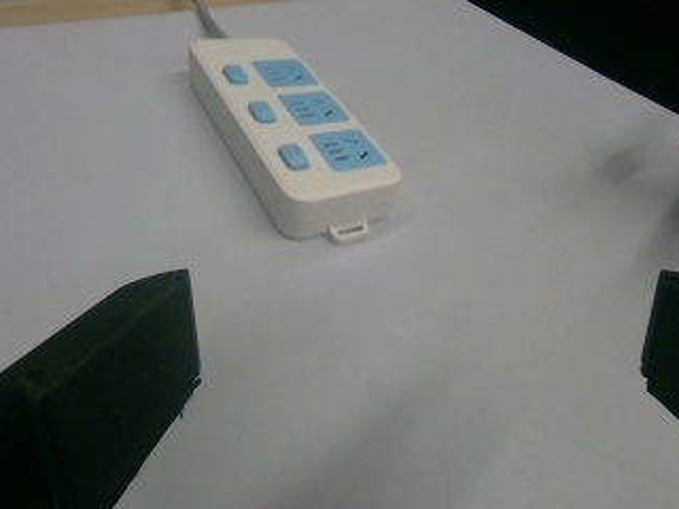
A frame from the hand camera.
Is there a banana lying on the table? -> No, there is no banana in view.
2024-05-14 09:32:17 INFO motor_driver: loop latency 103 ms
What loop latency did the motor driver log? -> The motor driver logged a loop latency of 103 ms.
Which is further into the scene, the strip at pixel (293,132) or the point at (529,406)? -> the strip at pixel (293,132)
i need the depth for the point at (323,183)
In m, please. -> 0.232 meters
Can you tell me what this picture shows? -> A white power strip with light blue switches and sockets lies on a pale surface, with the dark fingers of a gripper at the left and right edges.
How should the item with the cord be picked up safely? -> Grip it by the sides of its plastic body, keep anything out of the socket slots, and don't pull on the cord.
